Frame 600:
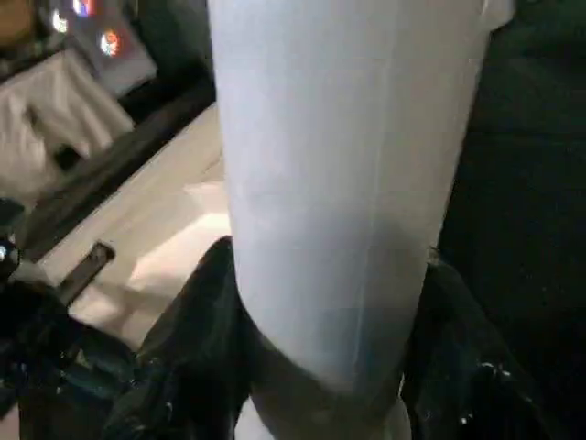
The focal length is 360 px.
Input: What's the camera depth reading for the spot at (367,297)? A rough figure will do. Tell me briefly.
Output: 6 centimetres from the camera.
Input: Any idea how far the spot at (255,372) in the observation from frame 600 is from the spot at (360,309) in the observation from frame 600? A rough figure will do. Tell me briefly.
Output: approx 3 centimetres
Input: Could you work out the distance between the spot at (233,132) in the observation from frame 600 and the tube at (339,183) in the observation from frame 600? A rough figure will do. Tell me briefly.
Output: Around 2 centimetres, point to point.
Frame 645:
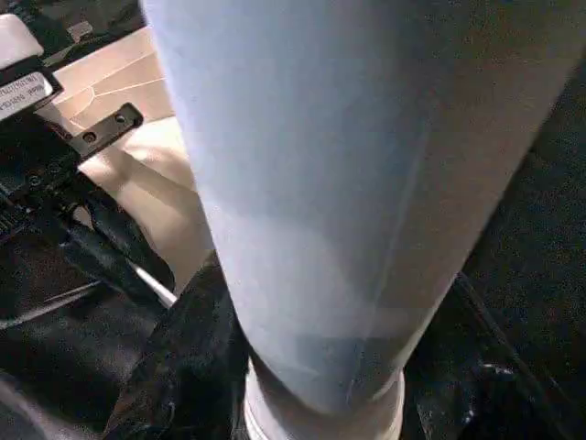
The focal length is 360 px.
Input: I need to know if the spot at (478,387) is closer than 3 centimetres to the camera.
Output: no
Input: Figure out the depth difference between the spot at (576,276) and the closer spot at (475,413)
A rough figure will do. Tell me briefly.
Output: The spot at (576,276) is farther by 10 centimetres.
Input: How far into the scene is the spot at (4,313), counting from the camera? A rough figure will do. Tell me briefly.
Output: That's 17 centimetres.
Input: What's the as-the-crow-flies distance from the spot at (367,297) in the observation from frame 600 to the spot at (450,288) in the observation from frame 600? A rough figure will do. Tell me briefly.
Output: Just about 2 centimetres.
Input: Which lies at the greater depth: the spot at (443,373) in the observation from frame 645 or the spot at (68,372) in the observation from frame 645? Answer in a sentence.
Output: The spot at (68,372) in the observation from frame 645 is farther.
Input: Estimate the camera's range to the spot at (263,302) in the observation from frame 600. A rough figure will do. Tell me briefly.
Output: It's about 6 centimetres away.
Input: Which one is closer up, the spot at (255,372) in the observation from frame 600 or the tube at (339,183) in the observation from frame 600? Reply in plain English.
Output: The tube at (339,183) in the observation from frame 600, by the look of it.
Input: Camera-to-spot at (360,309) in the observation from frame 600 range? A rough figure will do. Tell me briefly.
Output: 6 centimetres.
